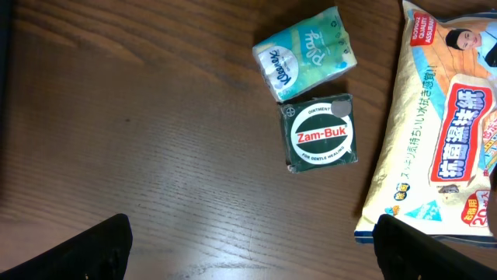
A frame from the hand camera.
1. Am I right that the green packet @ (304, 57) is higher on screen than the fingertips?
yes
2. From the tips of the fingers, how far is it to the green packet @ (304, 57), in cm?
15.4
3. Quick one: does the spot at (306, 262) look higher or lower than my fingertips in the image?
lower
